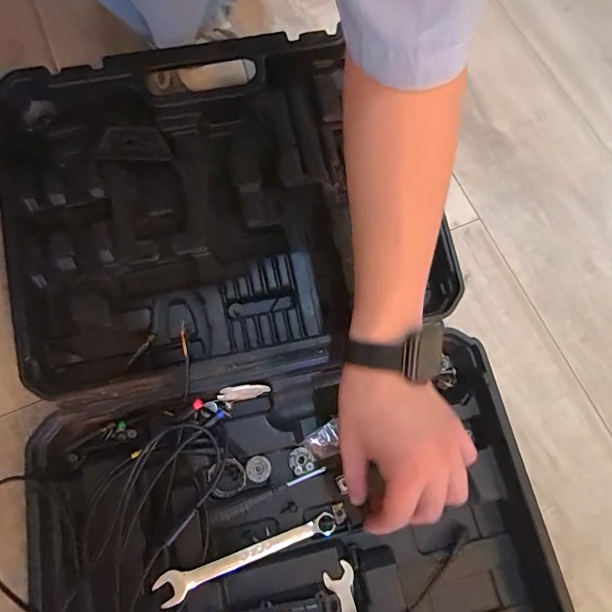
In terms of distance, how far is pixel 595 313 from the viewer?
1.495 feet

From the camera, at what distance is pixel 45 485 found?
0.35 m

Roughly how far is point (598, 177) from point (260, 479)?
20.71 inches

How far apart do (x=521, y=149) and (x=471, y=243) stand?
0.15 metres

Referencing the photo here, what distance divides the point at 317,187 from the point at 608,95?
0.43 meters

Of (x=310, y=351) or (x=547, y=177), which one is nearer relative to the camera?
(x=310, y=351)

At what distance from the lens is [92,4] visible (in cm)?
58.0

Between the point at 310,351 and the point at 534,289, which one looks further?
the point at 534,289

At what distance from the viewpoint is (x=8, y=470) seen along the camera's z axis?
0.39 metres

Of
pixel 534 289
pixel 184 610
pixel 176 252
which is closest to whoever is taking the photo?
pixel 184 610

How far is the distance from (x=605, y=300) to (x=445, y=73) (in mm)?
352

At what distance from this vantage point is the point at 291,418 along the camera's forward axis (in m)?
0.39

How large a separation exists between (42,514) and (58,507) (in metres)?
0.01

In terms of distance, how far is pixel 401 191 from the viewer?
278mm

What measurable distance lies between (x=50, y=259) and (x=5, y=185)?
3.27 inches

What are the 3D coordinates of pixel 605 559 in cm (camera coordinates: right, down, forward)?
(27.7, 23.5, 38.3)

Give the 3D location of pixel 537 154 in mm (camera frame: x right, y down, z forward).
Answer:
(289, -189, 516)

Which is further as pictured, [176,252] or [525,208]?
[525,208]

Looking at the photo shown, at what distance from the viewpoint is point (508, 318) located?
452 mm

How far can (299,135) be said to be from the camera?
1.461ft

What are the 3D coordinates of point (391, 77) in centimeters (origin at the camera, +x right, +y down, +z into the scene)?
(5.3, -14.2, 25.7)

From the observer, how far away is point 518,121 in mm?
526

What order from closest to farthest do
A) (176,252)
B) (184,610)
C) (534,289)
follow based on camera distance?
(184,610), (176,252), (534,289)
